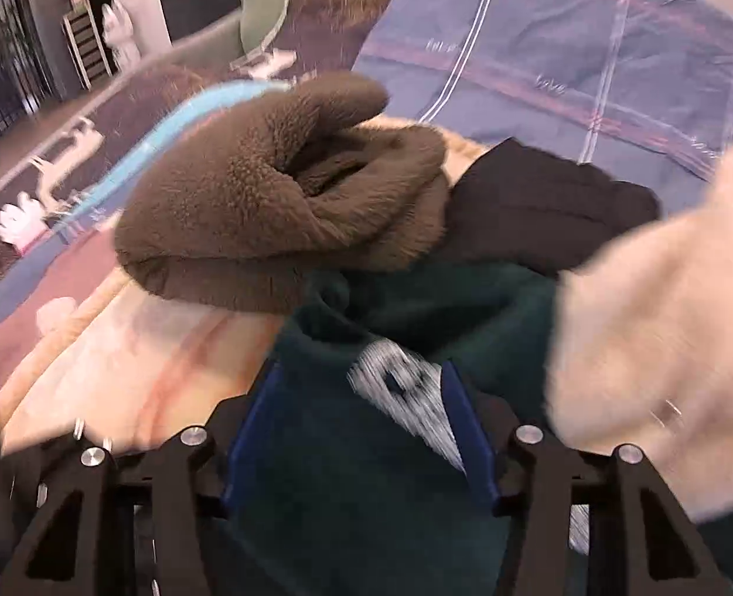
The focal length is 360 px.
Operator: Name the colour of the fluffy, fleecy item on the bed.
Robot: The fluffy item is brown.
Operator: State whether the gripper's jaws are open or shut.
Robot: Open
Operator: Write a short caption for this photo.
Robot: A two-fingered gripper reaches over a bed with several pieces of fabric lying on it.
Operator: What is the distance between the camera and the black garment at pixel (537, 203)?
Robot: The estimated depth of the black garment at pixel (537, 203) from the camera is 0.257 meters.
